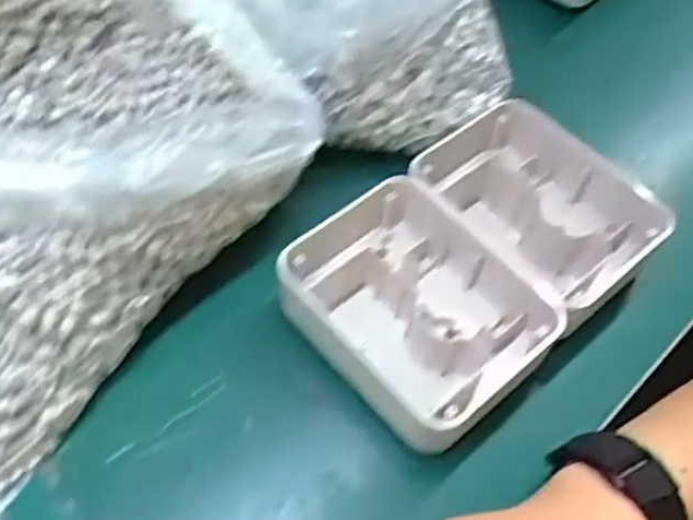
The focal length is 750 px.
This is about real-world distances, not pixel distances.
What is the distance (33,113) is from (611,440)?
1.108 feet

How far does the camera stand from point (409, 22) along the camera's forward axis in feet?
1.436

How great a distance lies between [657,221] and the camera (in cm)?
42.9

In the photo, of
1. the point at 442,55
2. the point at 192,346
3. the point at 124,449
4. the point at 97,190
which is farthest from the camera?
the point at 442,55

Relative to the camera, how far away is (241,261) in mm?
424

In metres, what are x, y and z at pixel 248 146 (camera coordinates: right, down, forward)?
(-0.050, -0.057, 0.378)

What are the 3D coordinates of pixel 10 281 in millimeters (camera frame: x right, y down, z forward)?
(-150, 9, 327)

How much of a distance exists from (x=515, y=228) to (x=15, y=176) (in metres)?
0.282

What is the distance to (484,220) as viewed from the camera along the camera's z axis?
0.454 metres

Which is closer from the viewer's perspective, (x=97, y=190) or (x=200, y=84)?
(x=97, y=190)

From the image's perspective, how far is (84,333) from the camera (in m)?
0.352

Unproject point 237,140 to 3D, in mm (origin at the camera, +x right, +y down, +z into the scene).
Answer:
(-56, -61, 378)

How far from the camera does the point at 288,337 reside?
44.3 cm

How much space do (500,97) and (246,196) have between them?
194mm

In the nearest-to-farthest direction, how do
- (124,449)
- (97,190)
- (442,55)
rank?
(97,190), (124,449), (442,55)

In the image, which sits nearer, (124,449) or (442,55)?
(124,449)

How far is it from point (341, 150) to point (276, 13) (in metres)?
0.091

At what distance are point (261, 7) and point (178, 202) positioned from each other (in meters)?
0.130

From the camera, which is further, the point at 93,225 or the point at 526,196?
the point at 526,196

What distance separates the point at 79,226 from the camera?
342 millimetres

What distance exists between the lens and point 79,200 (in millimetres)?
333

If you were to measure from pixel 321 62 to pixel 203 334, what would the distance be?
168 millimetres

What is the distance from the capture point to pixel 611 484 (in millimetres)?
326
